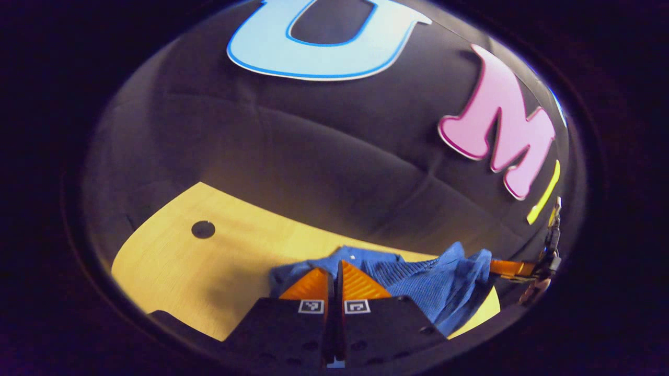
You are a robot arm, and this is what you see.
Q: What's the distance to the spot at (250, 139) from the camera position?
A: 27 centimeters
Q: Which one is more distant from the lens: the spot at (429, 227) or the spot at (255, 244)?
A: the spot at (429, 227)
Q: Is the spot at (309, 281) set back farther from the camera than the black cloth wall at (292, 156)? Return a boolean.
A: false
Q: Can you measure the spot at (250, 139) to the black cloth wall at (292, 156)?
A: 9 centimeters
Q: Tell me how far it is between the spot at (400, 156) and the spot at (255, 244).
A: 34 centimeters
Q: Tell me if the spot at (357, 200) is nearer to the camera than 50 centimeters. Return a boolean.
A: true
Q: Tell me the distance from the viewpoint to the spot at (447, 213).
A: 34 centimeters
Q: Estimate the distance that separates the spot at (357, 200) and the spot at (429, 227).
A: 22 centimeters
